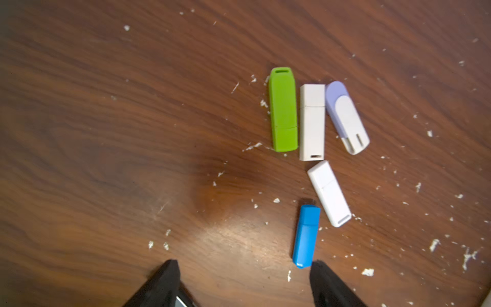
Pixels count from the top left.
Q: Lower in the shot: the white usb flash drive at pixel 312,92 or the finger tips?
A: the finger tips
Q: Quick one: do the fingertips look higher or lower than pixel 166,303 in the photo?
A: higher
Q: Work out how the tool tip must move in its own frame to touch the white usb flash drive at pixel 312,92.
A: 0.052 meters to the right, 0.073 meters up and 0.080 meters forward
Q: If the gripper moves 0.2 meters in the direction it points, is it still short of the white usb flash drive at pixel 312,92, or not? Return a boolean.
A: false
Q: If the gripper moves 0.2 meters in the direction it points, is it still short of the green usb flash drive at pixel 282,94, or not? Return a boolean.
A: false
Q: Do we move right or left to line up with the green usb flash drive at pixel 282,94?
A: right
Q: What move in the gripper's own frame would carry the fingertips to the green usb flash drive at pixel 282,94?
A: 0.027 meters to the right, 0.072 meters up and 0.073 meters forward
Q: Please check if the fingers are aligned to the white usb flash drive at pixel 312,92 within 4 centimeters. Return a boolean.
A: false
